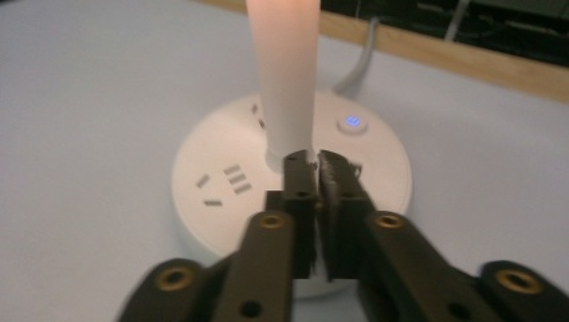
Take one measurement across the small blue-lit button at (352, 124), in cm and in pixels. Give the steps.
Physical size ≈ 1.6 cm
Opposite edges: (337, 124), (367, 124)
Apparent size = 367 − 337 = 30 px
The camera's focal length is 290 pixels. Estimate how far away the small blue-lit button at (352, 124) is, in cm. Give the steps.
Depth = focal length × physical size / apparent size = 290 × 1.6 / 30 = 15.5 cm
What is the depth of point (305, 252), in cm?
7.9
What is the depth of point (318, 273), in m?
0.094
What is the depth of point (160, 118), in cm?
21.4
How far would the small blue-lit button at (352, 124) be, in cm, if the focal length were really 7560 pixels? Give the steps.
Depth = focal length × physical size / apparent size = 7560 × 1.6 / 30 = 403.2 cm
